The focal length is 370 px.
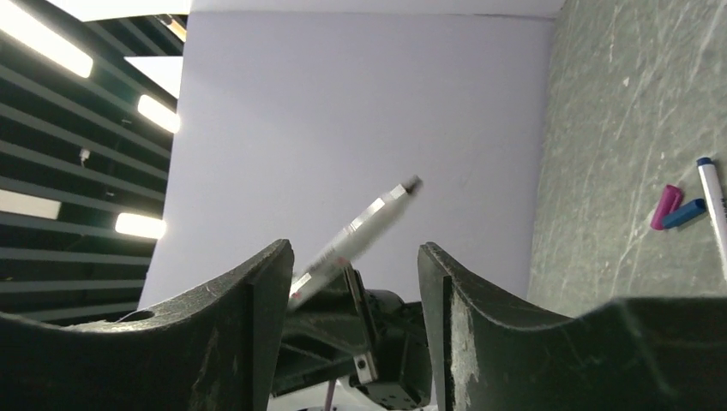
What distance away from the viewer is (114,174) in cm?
228.1

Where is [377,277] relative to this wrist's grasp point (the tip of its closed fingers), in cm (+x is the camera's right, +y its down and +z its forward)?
(2.2, 14.2, 65.9)

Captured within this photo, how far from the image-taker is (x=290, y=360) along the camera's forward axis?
23.0cm

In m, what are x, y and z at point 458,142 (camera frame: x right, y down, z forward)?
(0.193, -0.134, 0.815)

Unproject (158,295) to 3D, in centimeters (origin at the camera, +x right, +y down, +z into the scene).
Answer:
(-50.4, 21.9, 87.7)

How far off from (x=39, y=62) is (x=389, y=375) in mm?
2352

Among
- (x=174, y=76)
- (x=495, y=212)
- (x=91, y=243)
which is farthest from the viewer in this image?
(x=91, y=243)

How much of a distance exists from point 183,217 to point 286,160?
0.288 metres

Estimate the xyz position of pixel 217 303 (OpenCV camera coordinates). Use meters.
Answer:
(-0.035, 0.023, 0.086)

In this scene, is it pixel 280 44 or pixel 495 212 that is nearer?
pixel 495 212

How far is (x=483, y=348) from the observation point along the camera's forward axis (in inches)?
2.56

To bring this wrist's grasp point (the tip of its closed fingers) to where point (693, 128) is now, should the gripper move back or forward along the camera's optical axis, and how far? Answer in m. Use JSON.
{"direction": "forward", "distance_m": 0.173}

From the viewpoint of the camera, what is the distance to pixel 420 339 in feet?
1.148

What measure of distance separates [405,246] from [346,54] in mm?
466

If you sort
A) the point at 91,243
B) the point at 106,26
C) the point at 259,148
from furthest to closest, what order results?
the point at 91,243, the point at 106,26, the point at 259,148

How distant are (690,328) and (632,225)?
444 millimetres

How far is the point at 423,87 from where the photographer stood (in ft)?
2.750

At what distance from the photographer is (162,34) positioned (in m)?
2.387

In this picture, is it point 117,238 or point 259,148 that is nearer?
point 259,148

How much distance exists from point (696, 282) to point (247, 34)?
96.3 centimetres

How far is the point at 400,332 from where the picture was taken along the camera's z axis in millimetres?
315

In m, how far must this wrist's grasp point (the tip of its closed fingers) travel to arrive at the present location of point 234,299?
0.064

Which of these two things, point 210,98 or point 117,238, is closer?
point 210,98

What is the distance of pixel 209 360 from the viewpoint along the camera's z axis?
0.244ft

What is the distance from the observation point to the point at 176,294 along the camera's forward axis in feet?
2.854

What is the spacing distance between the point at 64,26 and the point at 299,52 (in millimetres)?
1748

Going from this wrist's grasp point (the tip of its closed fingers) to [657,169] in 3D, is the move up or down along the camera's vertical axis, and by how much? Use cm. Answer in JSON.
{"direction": "up", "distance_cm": 5.3}
